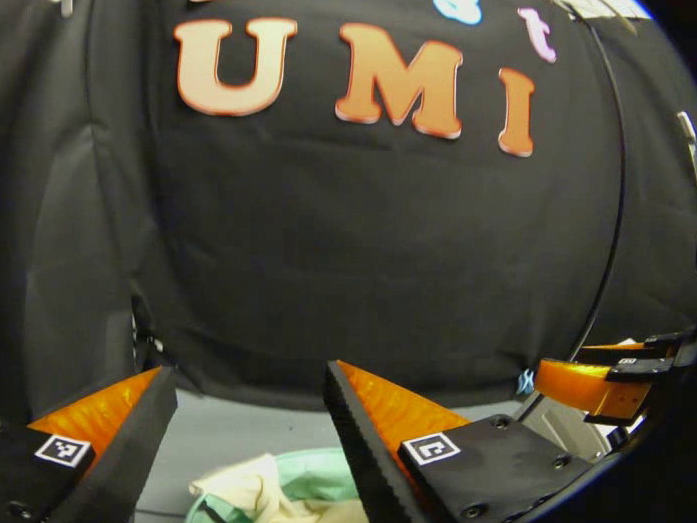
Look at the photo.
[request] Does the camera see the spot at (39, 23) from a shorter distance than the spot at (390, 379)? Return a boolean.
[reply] True
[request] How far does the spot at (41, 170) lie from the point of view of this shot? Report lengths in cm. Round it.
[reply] The range from the camera to the spot at (41, 170) is 41cm.
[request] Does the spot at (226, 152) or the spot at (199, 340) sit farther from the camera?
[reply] Looking at the spot at (226, 152) and the spot at (199, 340), the one further back is the spot at (199, 340).
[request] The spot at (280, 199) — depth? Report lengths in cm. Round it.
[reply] The spot at (280, 199) sits 75cm from the camera.
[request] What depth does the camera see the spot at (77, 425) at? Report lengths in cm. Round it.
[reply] From the look of it, the spot at (77, 425) is 7cm from the camera.
